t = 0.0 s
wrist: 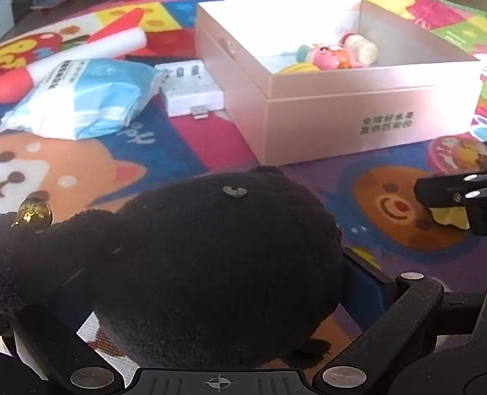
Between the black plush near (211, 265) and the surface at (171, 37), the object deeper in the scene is the surface at (171, 37).
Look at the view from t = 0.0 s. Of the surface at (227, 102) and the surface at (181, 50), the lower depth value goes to the surface at (227, 102).
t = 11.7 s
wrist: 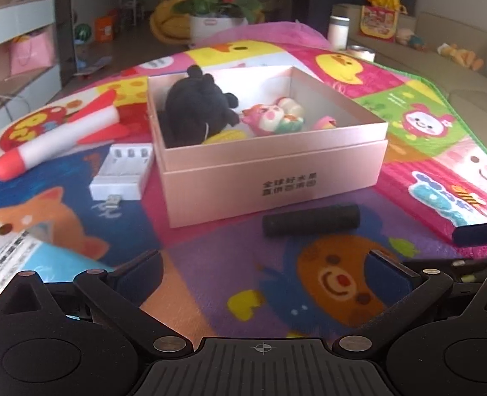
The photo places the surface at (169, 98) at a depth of 31.3cm.
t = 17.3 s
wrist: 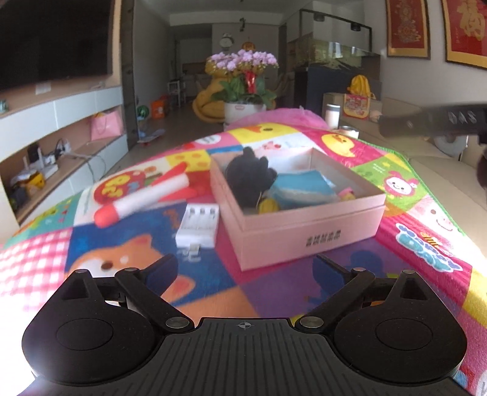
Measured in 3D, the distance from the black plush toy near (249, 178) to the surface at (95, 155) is 171.5cm.
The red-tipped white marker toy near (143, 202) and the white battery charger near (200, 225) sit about 10.8cm from each other.
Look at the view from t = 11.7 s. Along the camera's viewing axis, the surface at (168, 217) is 25.3cm out.
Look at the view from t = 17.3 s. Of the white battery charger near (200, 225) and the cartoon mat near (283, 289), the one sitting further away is the white battery charger.
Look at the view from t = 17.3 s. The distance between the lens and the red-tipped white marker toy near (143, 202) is 32.5cm.
